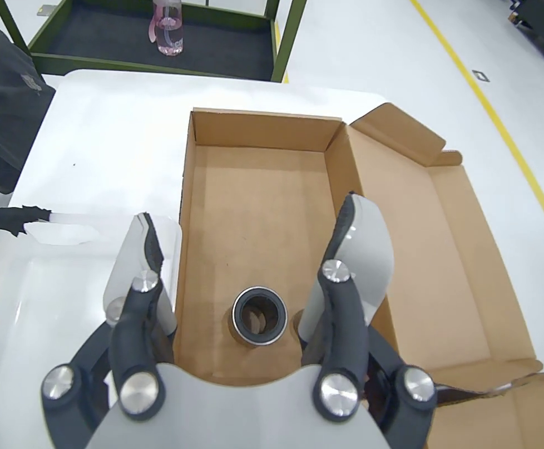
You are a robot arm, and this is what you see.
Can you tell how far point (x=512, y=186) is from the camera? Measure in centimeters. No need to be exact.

143 centimeters

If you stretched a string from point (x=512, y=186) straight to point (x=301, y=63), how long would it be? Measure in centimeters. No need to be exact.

134 centimeters

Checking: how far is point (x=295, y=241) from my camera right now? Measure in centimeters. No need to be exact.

36 centimeters

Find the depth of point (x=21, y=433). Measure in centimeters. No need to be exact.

23 centimeters

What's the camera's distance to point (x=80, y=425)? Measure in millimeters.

60 millimeters

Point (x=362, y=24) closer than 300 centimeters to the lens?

Yes

